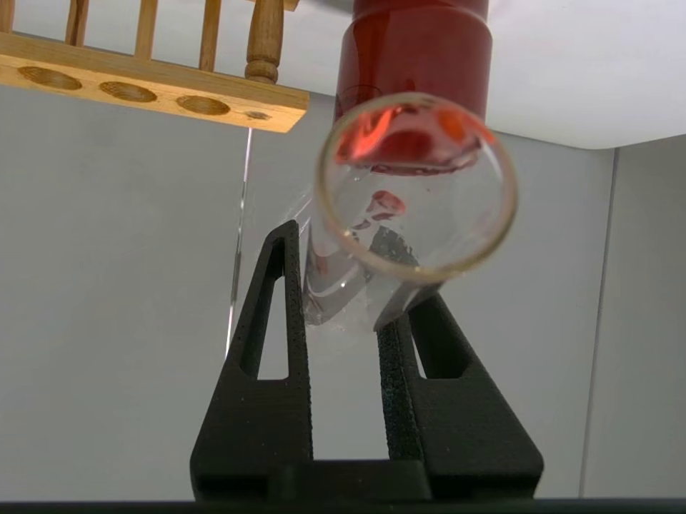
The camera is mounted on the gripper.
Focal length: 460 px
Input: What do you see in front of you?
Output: I see a clear, open-ended tube between my black gripper fingers, with a dark red cylinder behind it and part of a wooden rack with round holes on a pale surface.
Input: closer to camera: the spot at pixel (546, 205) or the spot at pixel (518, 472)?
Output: The spot at pixel (518, 472)
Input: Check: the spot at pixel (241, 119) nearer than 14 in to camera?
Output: Yes
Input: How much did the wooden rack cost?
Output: I can't tell from the photo.
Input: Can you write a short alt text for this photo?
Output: A black gripper holds a clear tube near a red cylinder and a wooden rack.
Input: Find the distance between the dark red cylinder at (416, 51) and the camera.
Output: 8.5 in
